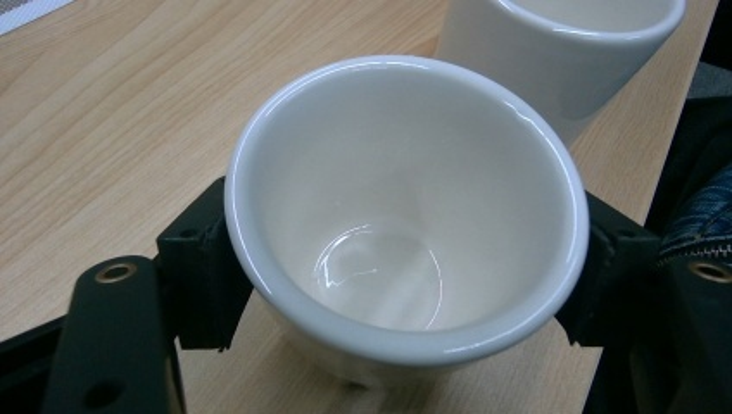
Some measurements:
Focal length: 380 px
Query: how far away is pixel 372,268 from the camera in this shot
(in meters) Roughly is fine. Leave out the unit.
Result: 0.12
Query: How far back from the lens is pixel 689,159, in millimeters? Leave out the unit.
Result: 219
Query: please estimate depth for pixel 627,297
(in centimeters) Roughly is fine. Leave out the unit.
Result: 8
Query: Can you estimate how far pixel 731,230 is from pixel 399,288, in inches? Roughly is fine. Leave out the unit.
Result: 7
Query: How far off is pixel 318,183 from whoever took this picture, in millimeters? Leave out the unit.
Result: 102
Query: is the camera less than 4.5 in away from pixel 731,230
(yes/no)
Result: No.
